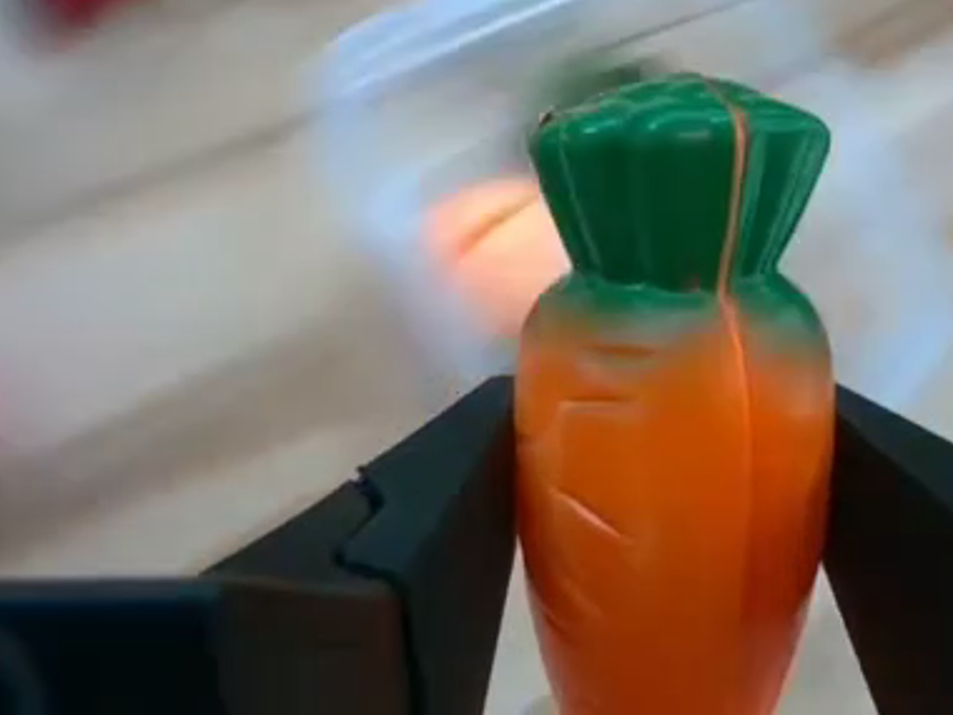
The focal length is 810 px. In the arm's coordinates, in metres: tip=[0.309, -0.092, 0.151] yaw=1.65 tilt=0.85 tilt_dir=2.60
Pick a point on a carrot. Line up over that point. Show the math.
Carrot: pixel (675, 385)
Going straight down, the gripper lands at: (660, 417)
Error right in the image ≈ -0.018 m
Error up in the image ≈ -0.002 m
Image right, in the arm's axes = (cos(yaw), sin(yaw)) = (cos(1.65), sin(1.65)) = (-0.079, 0.997)
Image up, in the arm's axes = (-sin(yaw), cos(yaw)) = (-0.997, -0.079)
Move = error right × image right + error up × image up = -0.018 × (-0.079, 0.997) + (-0.002) × (-0.997, -0.079) = (0.003, -0.018) m
New position = tip + move = (0.309, -0.092) + (0.003, -0.018) = (0.312, -0.110) m
Length of the move = √(0.003² + (-0.018)²) = 0.018 m
Lined up before moving (within 0.02 m)? 0.018 < 0.02, so yes
